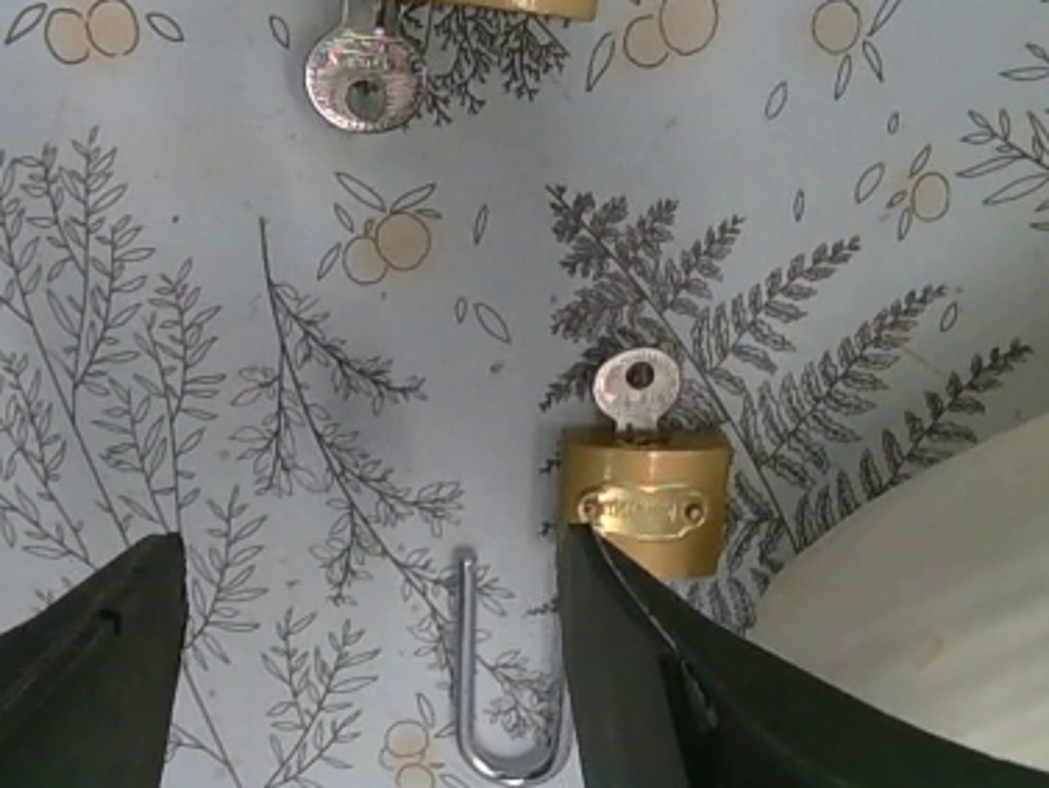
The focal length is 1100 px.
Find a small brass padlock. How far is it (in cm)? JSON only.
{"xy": [638, 480], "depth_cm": 19.2}
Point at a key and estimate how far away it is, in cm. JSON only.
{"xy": [365, 68], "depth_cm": 17.5}
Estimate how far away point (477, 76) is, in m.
0.183
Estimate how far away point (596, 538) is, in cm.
14.0
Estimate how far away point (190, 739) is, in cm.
23.3
